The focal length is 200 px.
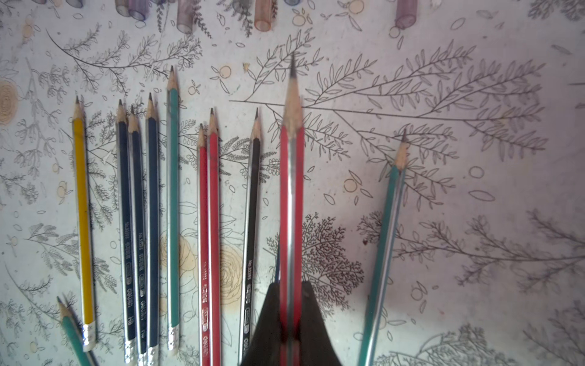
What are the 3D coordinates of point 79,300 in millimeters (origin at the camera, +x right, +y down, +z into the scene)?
(-174, 93, 170)

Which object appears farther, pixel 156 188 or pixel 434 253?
pixel 156 188

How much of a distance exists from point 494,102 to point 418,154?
0.137 feet

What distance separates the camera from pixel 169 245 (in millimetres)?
142

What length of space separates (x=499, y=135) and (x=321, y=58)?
0.332 feet

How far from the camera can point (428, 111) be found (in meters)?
0.111

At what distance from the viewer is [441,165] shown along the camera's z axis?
0.358ft

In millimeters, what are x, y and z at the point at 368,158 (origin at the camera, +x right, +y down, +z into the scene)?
(46, -12, 118)

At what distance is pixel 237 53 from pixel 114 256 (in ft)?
0.563

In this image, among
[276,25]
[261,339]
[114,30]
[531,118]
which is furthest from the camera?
[114,30]

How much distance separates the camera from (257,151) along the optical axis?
130mm

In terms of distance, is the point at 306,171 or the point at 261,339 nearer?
the point at 261,339

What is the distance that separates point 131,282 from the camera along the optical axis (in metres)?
0.153

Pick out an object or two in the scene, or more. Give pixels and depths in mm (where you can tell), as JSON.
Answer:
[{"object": "bare red pencil", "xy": [292, 177]}, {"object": "desk", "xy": [475, 253], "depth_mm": 105}]

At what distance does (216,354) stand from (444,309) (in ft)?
0.459

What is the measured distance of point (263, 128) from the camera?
0.436ft

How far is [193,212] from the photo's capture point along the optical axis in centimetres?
14.4

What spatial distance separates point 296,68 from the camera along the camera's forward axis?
128 millimetres
